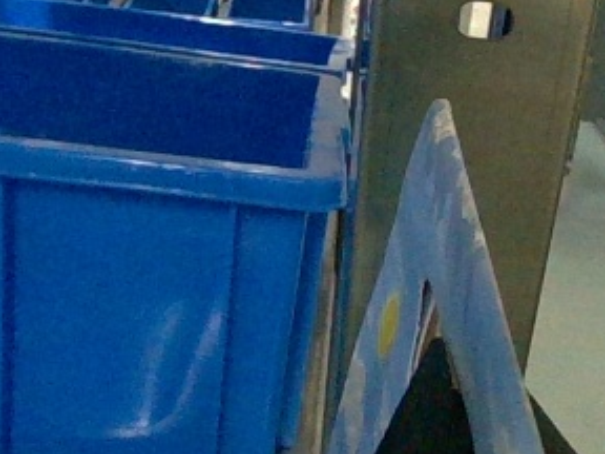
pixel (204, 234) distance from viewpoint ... 37.6 centimeters
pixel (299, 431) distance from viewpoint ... 44.9 centimeters
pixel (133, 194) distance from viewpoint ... 37.0 centimeters
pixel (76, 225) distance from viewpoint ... 37.6 centimeters
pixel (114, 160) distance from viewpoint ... 36.0 centimeters
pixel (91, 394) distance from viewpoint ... 40.7 centimeters
